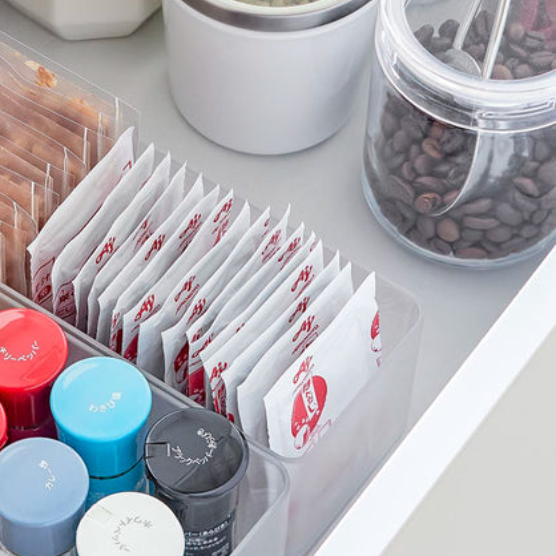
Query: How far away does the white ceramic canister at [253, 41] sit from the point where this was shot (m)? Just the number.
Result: 1.128
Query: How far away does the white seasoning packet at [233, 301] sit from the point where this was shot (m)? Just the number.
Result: 1.075
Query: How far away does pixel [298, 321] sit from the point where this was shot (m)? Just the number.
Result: 1.054
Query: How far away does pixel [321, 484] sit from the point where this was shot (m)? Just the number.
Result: 1.069
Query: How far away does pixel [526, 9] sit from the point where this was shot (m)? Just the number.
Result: 1.148
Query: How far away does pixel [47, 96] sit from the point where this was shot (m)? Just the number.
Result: 1.145
